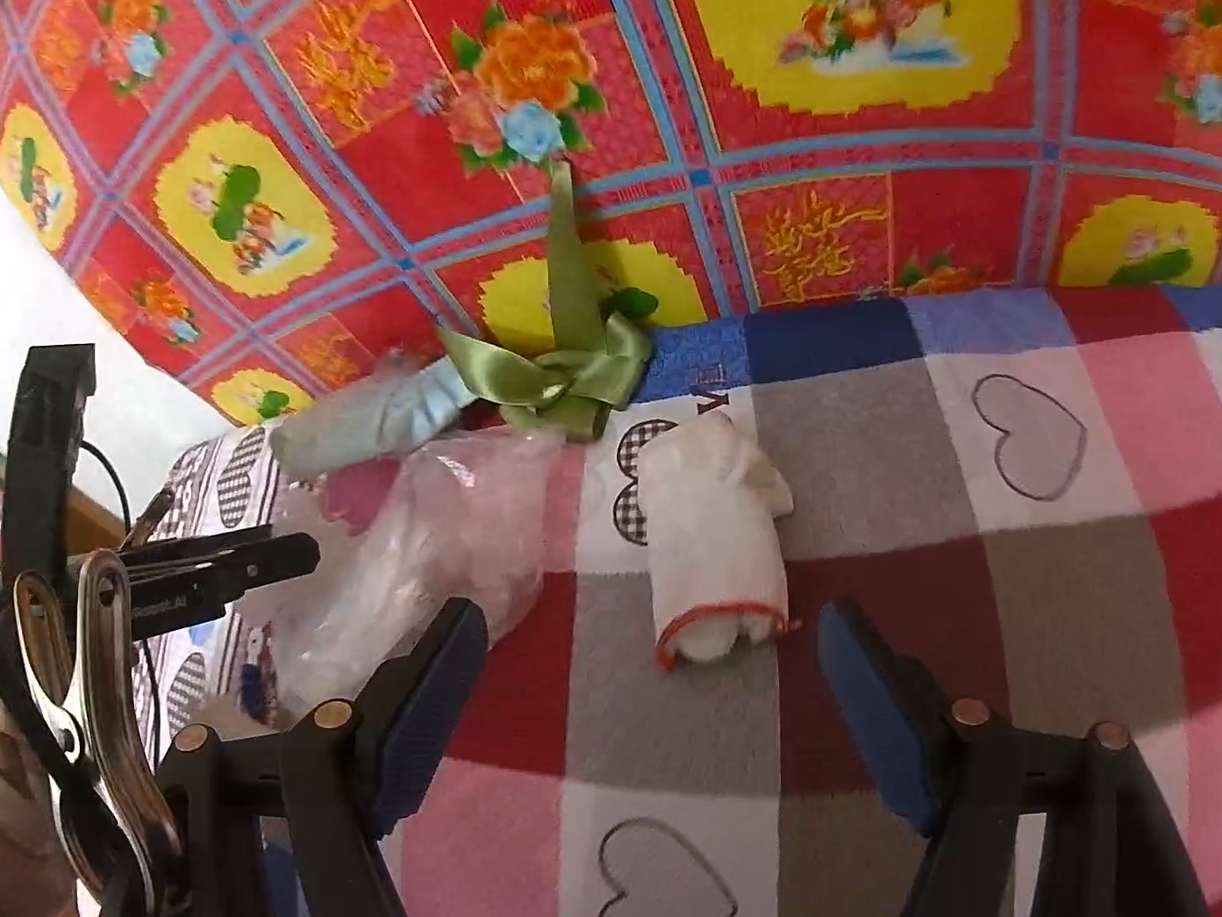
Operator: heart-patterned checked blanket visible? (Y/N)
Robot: Y.
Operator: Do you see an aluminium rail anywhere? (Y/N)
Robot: N.
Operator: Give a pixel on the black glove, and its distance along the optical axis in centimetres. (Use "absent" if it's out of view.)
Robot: absent
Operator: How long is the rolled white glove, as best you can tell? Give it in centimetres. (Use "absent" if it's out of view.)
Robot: 8.0 centimetres.
